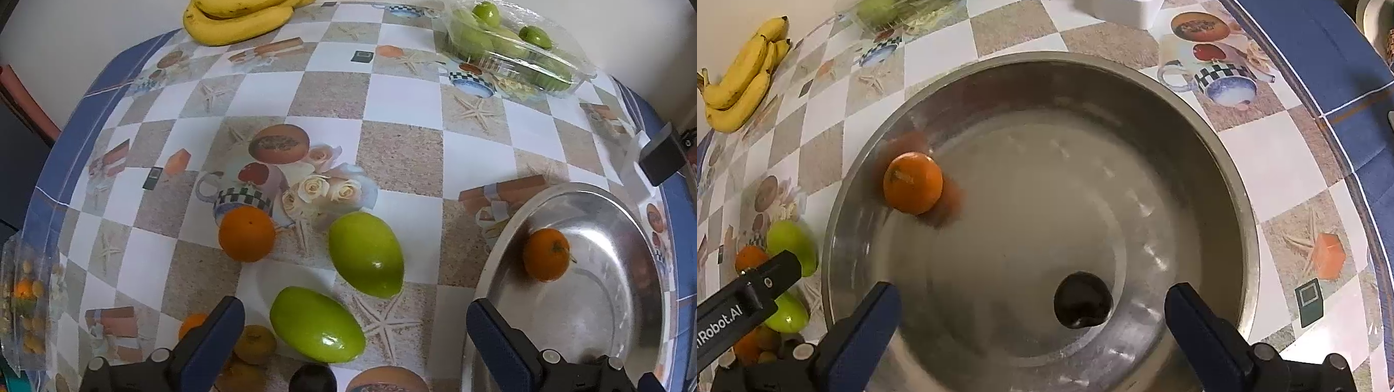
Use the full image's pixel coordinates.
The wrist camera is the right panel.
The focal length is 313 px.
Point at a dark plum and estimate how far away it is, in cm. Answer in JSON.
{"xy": [1083, 300], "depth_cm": 13.4}
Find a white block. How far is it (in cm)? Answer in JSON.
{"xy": [1124, 5], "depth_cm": 19.4}
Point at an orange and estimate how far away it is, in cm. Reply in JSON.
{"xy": [913, 183], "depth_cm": 16.7}
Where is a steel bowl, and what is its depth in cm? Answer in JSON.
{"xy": [1226, 172], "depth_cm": 12.6}
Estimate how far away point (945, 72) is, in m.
0.232
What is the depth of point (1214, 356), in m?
0.067
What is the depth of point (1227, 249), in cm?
12.4
